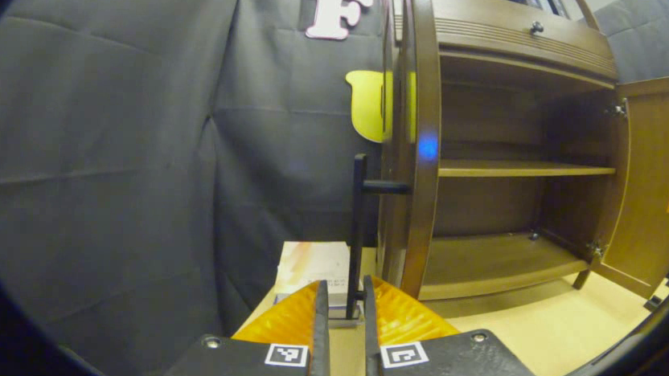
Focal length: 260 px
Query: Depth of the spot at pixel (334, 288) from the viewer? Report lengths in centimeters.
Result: ~48.0 cm
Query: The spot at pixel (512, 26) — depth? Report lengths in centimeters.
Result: ~31.6 cm
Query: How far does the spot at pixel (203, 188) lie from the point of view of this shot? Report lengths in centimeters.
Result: ~79.4 cm
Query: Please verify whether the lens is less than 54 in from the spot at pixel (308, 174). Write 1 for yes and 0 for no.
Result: 1
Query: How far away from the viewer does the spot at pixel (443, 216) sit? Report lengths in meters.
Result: ~0.753 m
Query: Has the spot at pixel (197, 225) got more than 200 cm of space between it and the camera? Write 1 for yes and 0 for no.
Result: 0
